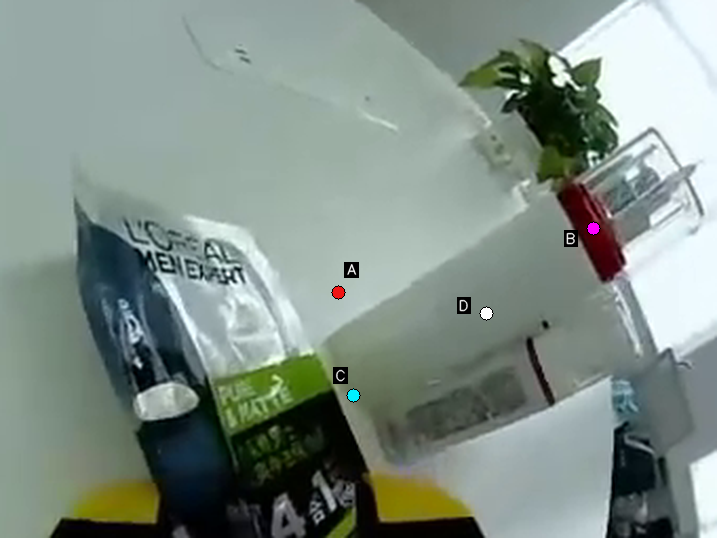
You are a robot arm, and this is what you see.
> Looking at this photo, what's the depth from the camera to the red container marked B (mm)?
About 135 millimeters.
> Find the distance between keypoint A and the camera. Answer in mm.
I'd say 234 millimeters.
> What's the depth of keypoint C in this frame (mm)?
Estimated at 187 millimeters.
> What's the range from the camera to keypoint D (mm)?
About 157 millimeters from the camera.
